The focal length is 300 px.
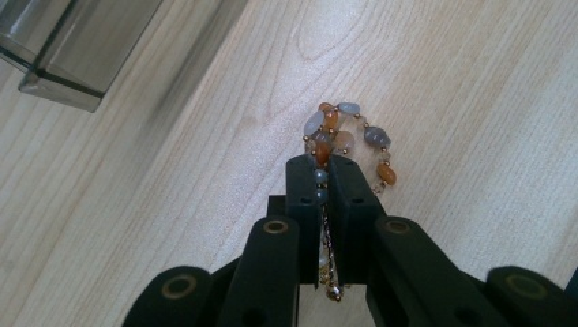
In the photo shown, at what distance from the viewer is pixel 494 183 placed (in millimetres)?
112

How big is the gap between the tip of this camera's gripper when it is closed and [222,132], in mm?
45

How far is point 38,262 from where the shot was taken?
13.1 cm

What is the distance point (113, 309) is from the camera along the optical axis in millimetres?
125

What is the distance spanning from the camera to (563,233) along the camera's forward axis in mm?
108

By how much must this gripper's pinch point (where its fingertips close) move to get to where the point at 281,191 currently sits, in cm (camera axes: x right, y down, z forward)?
(-1.3, 0.4, 0.7)

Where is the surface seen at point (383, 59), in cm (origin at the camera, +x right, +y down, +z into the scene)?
(3.8, -4.2, 12.0)

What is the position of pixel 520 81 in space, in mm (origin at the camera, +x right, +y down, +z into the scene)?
(90, -32, 114)

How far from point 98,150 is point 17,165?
41mm

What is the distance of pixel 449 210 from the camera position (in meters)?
0.113

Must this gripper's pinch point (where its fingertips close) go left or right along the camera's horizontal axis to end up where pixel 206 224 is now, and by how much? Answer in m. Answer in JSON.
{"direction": "left", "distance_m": 0.044}

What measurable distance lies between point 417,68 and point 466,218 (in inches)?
2.43

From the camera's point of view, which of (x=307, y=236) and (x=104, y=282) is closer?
(x=307, y=236)

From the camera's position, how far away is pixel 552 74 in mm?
113

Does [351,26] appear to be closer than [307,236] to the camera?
No

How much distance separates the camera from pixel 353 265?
7.9 cm

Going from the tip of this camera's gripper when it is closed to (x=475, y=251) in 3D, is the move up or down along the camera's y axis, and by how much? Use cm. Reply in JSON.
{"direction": "down", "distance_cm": 2.6}

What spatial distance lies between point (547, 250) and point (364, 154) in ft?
0.249

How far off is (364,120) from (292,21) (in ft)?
0.173

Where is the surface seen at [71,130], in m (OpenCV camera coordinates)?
(-0.099, -0.015, 0.133)

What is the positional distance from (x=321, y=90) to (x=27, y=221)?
0.469ft

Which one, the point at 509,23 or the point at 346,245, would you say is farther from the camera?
the point at 509,23

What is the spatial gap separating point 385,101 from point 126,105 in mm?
112

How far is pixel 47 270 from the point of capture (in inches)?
5.11

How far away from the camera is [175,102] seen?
0.422ft
